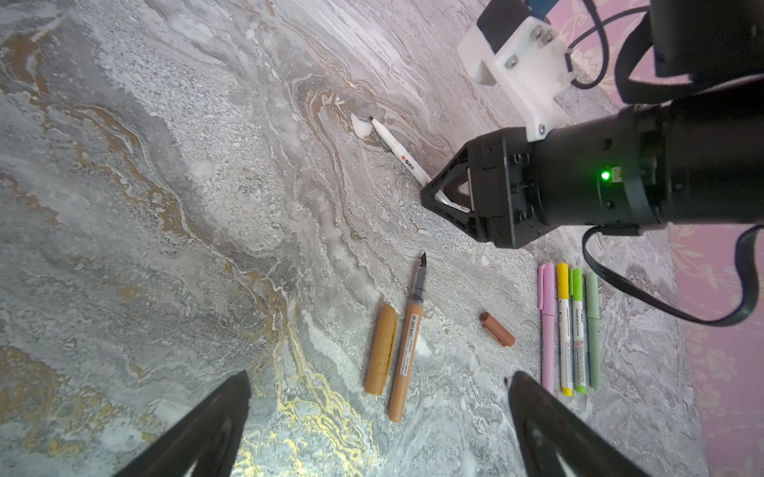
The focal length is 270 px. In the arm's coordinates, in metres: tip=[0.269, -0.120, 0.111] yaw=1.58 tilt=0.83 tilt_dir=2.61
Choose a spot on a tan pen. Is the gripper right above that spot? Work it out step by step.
Tan pen: pixel (418, 293)
Where the gripper would land: (301, 345)
Offset right in the picture ≈ 0.091 m
Offset up in the picture ≈ 0.032 m
Picture right, in the arm's axes = (cos(yaw), sin(yaw)) = (cos(1.58), sin(1.58)) = (-0.009, 1.000)
Picture up, in the arm's axes = (-sin(yaw), cos(yaw)) = (-1.000, -0.009)
Move = offset right × picture right + offset up × picture up = 0.091 × (-0.009, 1.000) + 0.032 × (-1.000, -0.009) = (-0.033, 0.091) m
New position = tip + move = (0.269, -0.120) + (-0.033, 0.091) = (0.236, -0.029) m
Distance to move = √((-0.033)² + 0.091²) = 0.097 m
Lined up (within 0.02 m)? 0.097 ≥ 0.02, so no
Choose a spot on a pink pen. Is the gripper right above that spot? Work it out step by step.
Pink pen: pixel (545, 269)
Where the gripper would land: (301, 345)
Offset right in the picture ≈ 0.285 m
Offset up in the picture ≈ 0.060 m
Picture right, in the arm's axes = (cos(yaw), sin(yaw)) = (cos(1.58), sin(1.58)) = (-0.009, 1.000)
Picture up, in the arm's axes = (-sin(yaw), cos(yaw)) = (-1.000, -0.009)
Move = offset right × picture right + offset up × picture up = 0.285 × (-0.009, 1.000) + 0.060 × (-1.000, -0.009) = (-0.063, 0.284) m
New position = tip + move = (0.269, -0.120) + (-0.063, 0.284) = (0.206, 0.164) m
Distance to move = √((-0.063)² + 0.284²) = 0.291 m
Lined up (within 0.02 m)? 0.291 ≥ 0.02, so no
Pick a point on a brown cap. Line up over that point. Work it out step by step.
Brown cap: pixel (502, 336)
Where the gripper would land: (301, 345)
Offset right in the picture ≈ 0.192 m
Offset up in the picture ≈ -0.006 m (as if seen from straight overhead; perspective puts the point's pixel above the landing spot)
Picture right, in the arm's axes = (cos(yaw), sin(yaw)) = (cos(1.58), sin(1.58)) = (-0.009, 1.000)
Picture up, in the arm's axes = (-sin(yaw), cos(yaw)) = (-1.000, -0.009)
Move = offset right × picture right + offset up × picture up = 0.192 × (-0.009, 1.000) + (-0.006) × (-1.000, -0.009) = (0.004, 0.192) m
New position = tip + move = (0.269, -0.120) + (0.004, 0.192) = (0.273, 0.072) m
Distance to move = √(0.004² + 0.192²) = 0.192 m
Lined up before the move (within 0.02 m)? 0.192 ≥ 0.02, so no
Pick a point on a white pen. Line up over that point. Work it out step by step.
White pen: pixel (383, 131)
Where the gripper would land: (301, 345)
Offset right in the picture ≈ 0.060 m
Offset up in the picture ≈ 0.163 m
Picture right, in the arm's axes = (cos(yaw), sin(yaw)) = (cos(1.58), sin(1.58)) = (-0.009, 1.000)
Picture up, in the arm's axes = (-sin(yaw), cos(yaw)) = (-1.000, -0.009)
Move = offset right × picture right + offset up × picture up = 0.060 × (-0.009, 1.000) + 0.163 × (-1.000, -0.009) = (-0.164, 0.059) m
New position = tip + move = (0.269, -0.120) + (-0.164, 0.059) = (0.105, -0.061) m
Distance to move = √((-0.164)² + 0.059²) = 0.174 m
Lined up before the move (within 0.02 m)? 0.174 ≥ 0.02, so no
